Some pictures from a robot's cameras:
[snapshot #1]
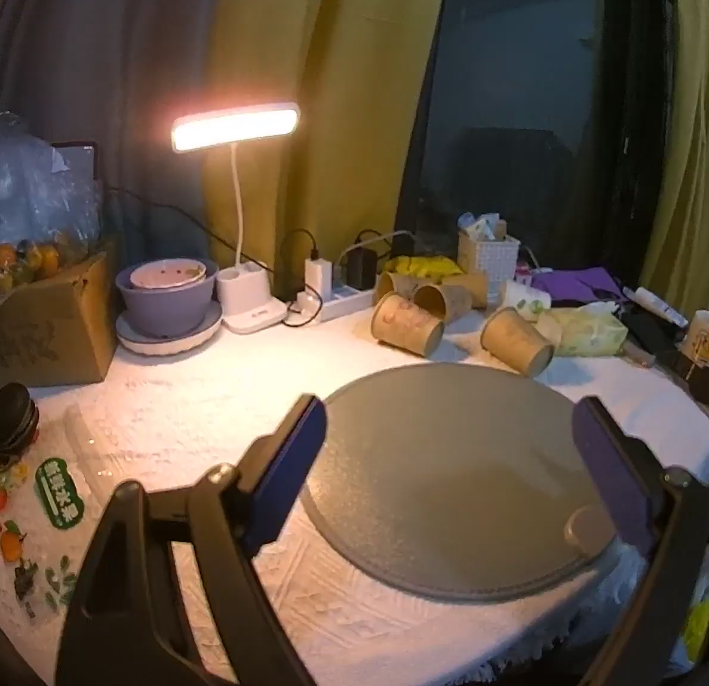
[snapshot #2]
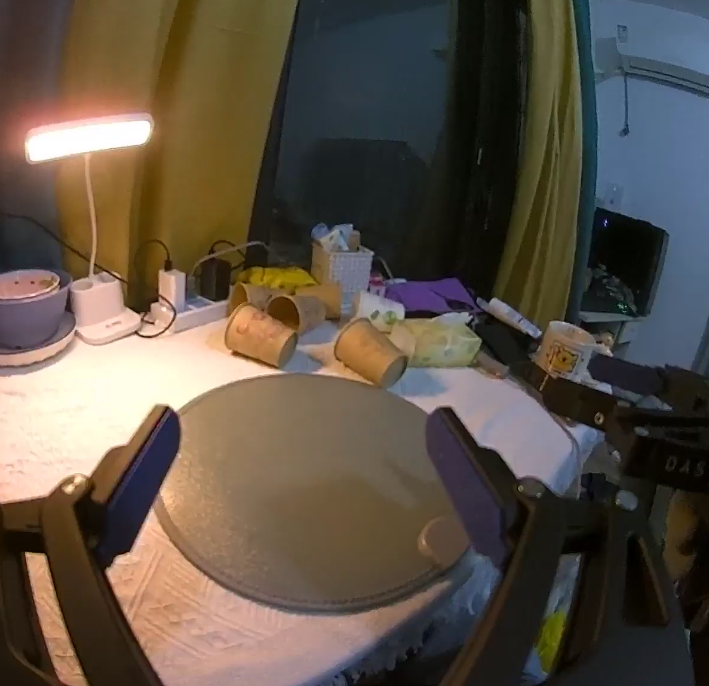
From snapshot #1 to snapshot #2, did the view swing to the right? Yes.
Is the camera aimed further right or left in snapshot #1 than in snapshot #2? Left.
